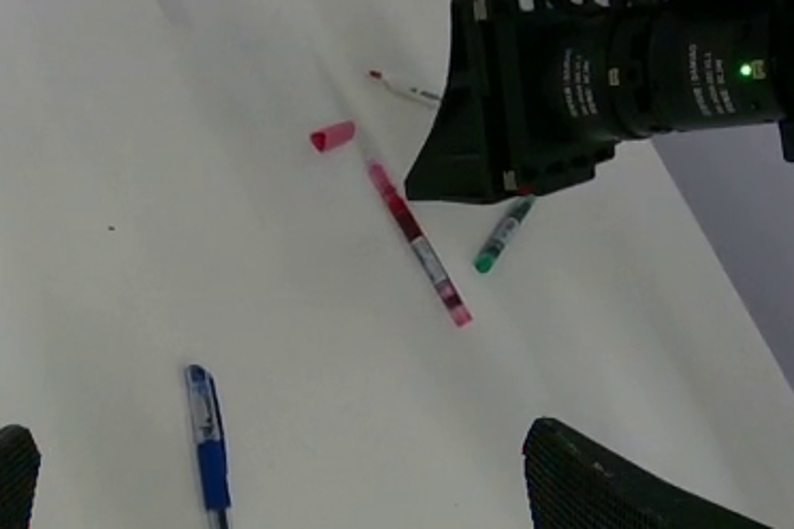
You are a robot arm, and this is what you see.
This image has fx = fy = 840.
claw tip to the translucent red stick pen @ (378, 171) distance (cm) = 39.0
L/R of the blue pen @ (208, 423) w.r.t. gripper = left
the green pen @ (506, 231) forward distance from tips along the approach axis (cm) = 32.7
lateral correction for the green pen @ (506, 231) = right
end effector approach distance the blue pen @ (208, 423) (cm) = 12.4
